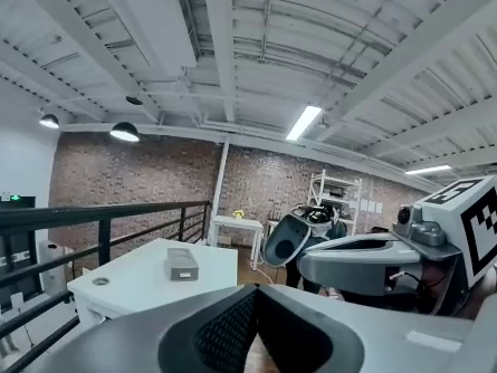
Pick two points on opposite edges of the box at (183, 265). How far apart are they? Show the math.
Physical span ≈ 12.9 cm
Endpoints: (165, 265), (198, 265)
Span in pixels = 198 - 165 = 33 px
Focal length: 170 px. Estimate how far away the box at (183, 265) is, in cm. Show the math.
Distance from the camera = focal length * physical span / span in pixels = 170 * 12.9 / 33 = 66.5 cm
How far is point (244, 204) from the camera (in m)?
3.651
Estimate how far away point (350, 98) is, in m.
1.953
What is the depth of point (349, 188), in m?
3.699
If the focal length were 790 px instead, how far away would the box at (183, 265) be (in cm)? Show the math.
Distance from the camera = focal length * physical span / span in pixels = 790 * 12.9 / 33 = 308.8 cm
